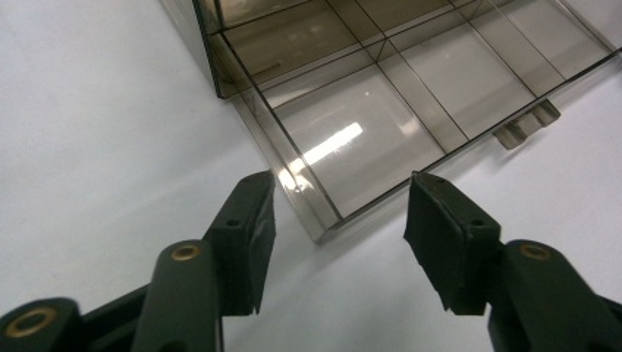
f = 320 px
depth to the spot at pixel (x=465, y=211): 0.074 metres
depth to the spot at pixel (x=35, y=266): 0.121 metres
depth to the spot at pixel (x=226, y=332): 0.120 metres
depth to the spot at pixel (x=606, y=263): 0.149 metres
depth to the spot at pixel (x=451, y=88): 0.176 metres
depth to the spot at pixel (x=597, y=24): 0.213 metres
